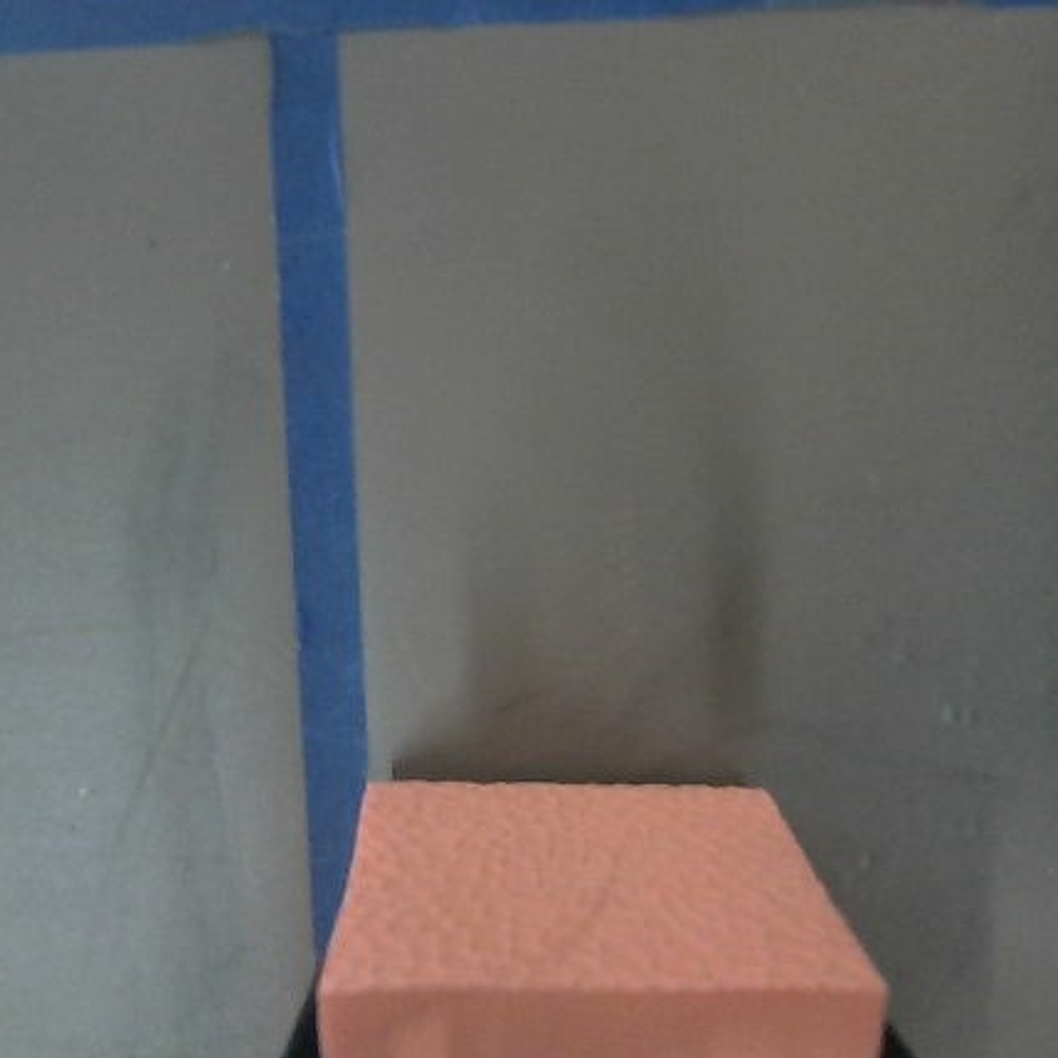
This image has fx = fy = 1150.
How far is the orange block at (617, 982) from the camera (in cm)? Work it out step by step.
Actual size ~ 5.7 cm
Endpoints: (321, 982), (881, 982)
Size in pixels = 881 - 321 = 560 px
Distance = focal length * actual size / size in pixels = 1150 * 5.7 / 560 = 11.7 cm
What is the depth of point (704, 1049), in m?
0.116
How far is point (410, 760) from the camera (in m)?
0.174
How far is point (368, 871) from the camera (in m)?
0.138
